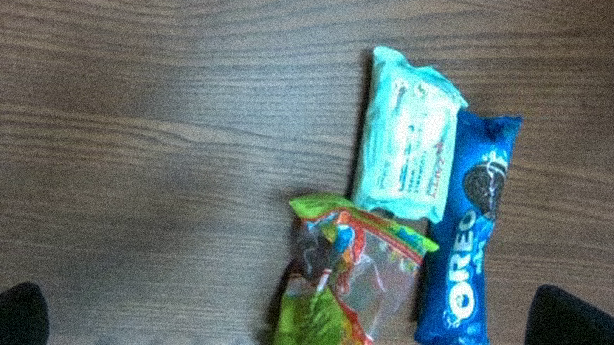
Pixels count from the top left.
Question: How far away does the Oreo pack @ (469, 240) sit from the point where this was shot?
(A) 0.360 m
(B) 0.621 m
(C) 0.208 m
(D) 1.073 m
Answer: A

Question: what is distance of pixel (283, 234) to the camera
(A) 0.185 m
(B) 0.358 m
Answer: B

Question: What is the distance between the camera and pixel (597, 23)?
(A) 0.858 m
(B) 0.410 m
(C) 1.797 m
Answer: B

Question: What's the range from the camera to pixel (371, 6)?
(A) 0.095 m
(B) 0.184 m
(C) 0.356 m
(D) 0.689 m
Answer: C

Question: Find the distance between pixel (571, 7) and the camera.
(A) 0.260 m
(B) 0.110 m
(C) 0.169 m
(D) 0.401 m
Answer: D

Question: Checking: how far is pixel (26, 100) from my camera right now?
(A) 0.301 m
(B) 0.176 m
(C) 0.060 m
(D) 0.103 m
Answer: A

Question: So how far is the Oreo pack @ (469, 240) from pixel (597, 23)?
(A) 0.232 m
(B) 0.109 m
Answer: A

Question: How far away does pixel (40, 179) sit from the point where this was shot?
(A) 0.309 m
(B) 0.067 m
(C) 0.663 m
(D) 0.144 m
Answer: A

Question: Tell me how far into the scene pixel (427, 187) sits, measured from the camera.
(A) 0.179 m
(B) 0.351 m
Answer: B

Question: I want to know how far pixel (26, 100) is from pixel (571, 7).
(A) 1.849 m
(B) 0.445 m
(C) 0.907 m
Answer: B

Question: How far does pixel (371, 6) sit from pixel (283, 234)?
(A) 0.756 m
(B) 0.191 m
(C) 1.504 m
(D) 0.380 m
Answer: B

